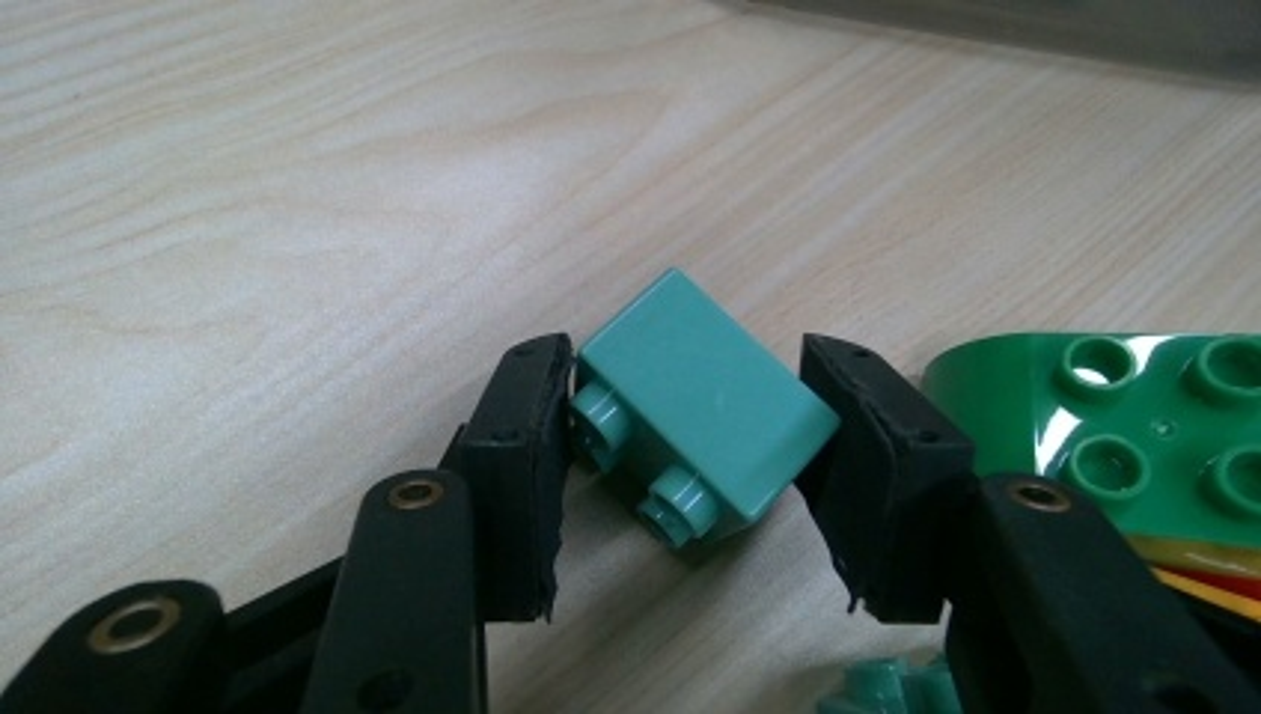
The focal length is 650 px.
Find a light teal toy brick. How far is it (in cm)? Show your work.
Pixel: (697, 417)
Edge pixels: (600, 330), (773, 502)
Span in the image = sqrt((773 - 600)^2 + (502 - 330)^2) = 244 px
Actual span ≈ 3.1 cm
Distance from the camera = focal length * actual span / span in the image = 650 * 3.1 / 244 = 8.3 cm
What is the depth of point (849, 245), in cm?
13.8
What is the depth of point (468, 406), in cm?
11.2
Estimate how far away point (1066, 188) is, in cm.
15.4
